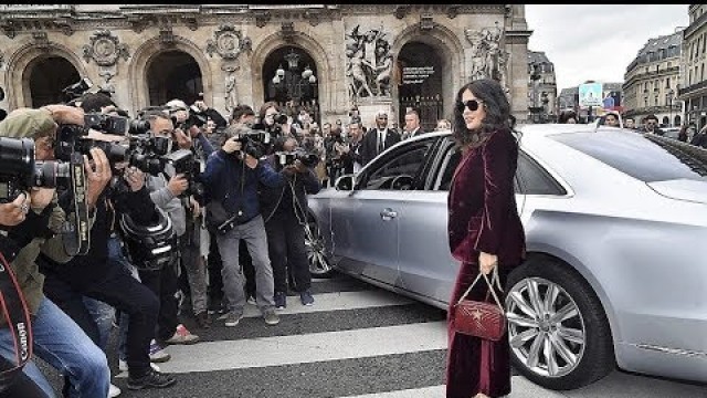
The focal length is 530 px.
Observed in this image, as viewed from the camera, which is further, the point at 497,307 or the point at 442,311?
the point at 442,311

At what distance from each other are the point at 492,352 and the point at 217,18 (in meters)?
24.7

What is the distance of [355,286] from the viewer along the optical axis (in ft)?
19.0

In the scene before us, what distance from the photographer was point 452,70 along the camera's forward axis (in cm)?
2650

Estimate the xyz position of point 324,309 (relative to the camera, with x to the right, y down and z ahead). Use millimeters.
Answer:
(-280, 1053, 5094)

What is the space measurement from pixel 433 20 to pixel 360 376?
2445cm

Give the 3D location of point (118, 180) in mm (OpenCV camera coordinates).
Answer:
(-1453, -113, 3291)

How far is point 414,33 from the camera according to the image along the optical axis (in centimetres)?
2592

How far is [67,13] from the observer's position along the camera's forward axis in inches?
927

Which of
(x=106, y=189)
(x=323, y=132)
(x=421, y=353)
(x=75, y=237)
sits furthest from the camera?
(x=323, y=132)

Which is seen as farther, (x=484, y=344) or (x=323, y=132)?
(x=323, y=132)

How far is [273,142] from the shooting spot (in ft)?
17.0

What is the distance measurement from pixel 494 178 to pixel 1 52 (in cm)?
2772

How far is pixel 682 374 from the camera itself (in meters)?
2.69

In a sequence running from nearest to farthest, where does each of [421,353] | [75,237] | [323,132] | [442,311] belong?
[75,237], [421,353], [442,311], [323,132]

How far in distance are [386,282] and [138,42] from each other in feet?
77.4

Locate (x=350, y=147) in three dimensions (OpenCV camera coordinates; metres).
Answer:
(-0.06, -1.07, 11.04)

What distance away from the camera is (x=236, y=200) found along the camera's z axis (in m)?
4.59

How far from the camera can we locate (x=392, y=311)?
15.9ft

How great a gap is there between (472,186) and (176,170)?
208 centimetres

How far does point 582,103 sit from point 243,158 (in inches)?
468

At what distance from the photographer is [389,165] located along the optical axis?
5090mm

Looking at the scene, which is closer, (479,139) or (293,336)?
(479,139)
